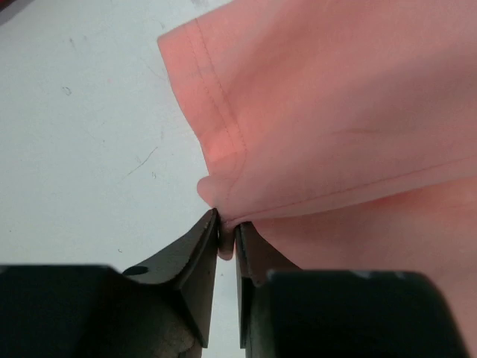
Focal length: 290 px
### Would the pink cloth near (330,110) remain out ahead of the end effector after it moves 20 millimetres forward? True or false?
true

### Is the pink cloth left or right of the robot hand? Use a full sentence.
The pink cloth is positioned to the gripper's right.

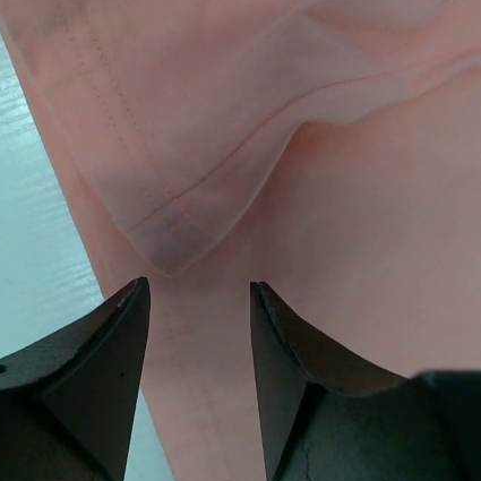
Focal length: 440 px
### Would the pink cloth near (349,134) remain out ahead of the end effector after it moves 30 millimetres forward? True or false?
true

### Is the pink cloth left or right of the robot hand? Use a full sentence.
The pink cloth is positioned to the gripper's right.

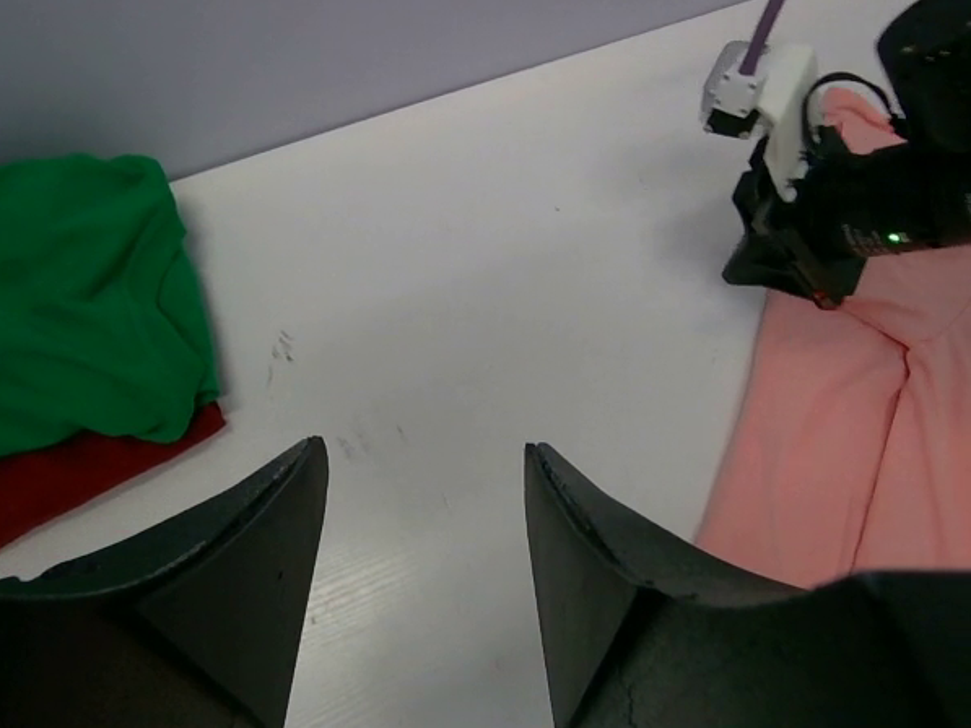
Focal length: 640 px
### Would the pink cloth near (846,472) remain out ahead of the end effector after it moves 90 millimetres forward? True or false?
true

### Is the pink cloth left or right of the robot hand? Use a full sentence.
The pink cloth is positioned to the gripper's right.

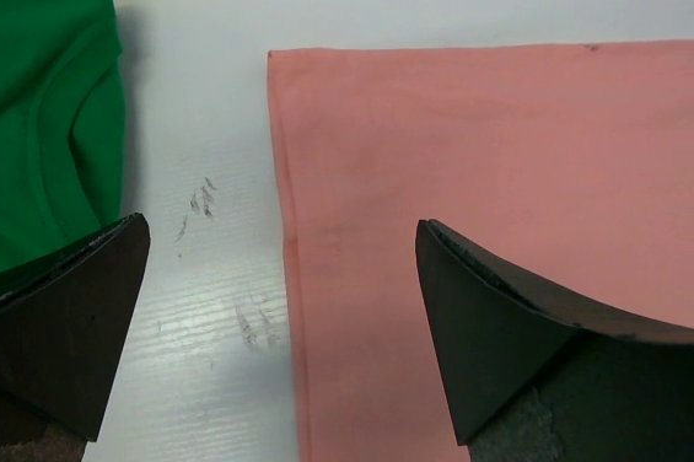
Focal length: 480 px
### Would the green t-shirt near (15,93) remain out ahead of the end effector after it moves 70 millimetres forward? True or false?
true

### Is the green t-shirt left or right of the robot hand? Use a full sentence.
The green t-shirt is positioned to the gripper's left.

